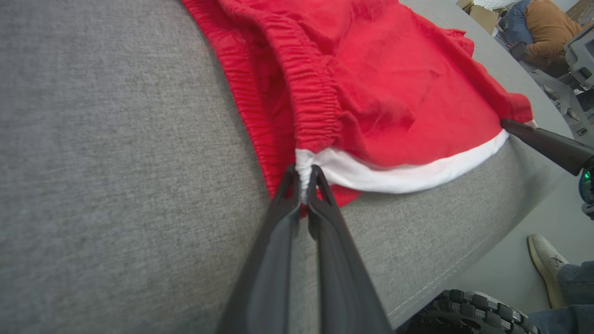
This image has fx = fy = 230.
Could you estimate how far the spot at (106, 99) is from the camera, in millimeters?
87 millimeters.
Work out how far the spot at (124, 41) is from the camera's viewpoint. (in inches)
4.0 inches.
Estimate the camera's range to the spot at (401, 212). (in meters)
0.127 meters.
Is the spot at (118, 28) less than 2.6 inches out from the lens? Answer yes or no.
No.
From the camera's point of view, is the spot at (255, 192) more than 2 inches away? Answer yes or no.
Yes.
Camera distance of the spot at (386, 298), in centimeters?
11.0 centimeters.
